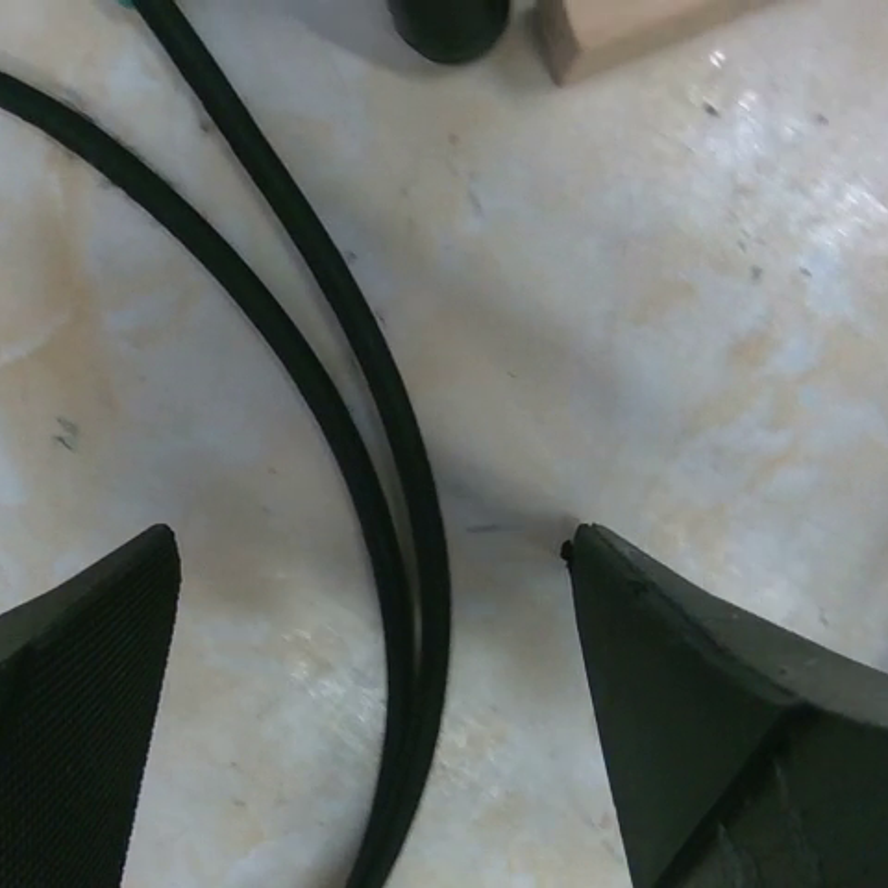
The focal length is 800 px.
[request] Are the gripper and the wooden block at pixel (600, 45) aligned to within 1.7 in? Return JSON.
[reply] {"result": false}
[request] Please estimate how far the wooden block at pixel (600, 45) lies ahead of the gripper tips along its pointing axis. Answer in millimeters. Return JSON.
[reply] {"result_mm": 34}
